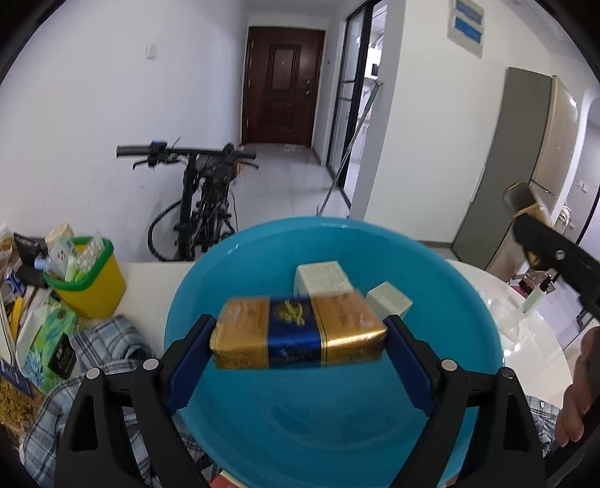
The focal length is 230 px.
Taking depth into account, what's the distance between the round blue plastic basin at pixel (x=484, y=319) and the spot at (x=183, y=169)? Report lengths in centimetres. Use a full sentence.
Measured point to point, the round blue plastic basin at pixel (x=484, y=319) and the spot at (x=183, y=169) are 165.4 cm apart.

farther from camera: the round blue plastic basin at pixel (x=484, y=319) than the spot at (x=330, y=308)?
Yes.

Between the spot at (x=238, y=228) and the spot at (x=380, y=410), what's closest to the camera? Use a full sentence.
Weighing the spot at (x=238, y=228) against the spot at (x=380, y=410) for camera distance, the nearer is the spot at (x=380, y=410).

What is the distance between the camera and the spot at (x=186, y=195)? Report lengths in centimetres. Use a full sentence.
The estimated depth of the spot at (x=186, y=195) from the camera is 66.5 cm.

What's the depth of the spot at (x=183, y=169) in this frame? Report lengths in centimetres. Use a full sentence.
From the lens, the spot at (x=183, y=169) is about 134.4 cm away.

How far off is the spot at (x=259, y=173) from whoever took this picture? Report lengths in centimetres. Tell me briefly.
The spot at (x=259, y=173) sits 266.9 cm from the camera.

